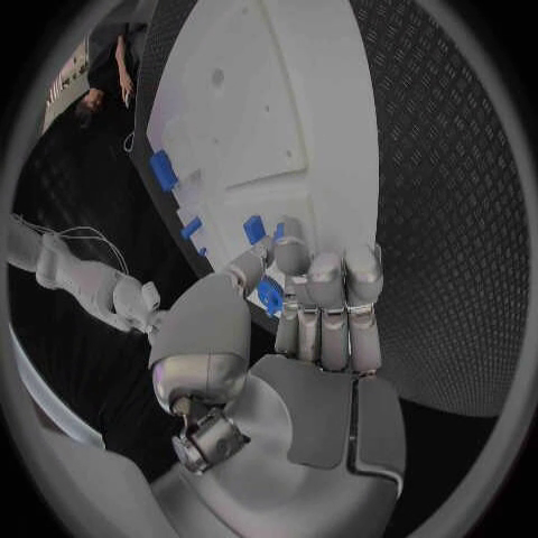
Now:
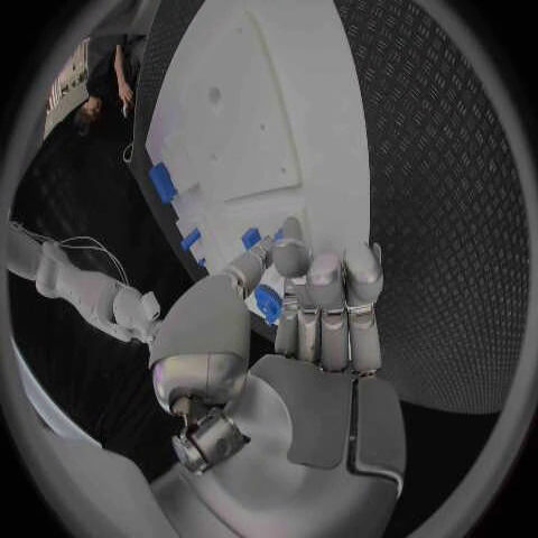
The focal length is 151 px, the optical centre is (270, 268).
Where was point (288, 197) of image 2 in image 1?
[293, 183]
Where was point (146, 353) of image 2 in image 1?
[146, 343]
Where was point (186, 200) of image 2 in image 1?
[187, 187]
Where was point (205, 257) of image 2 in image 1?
[206, 246]
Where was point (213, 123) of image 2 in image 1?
[216, 107]
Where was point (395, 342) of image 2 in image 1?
[398, 338]
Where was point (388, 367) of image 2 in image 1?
[389, 365]
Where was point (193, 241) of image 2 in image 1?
[194, 230]
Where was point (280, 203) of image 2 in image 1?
[284, 189]
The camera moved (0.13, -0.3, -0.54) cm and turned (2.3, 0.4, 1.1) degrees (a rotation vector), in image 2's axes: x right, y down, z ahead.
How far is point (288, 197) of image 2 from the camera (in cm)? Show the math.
In image 1: (293, 183)
Lens distortion: too large to triangulate
Estimated depth: about 12.7 cm
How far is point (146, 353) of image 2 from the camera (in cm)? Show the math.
In image 1: (146, 343)
Lens distortion: too large to triangulate
Estimated depth: about 100.0 cm
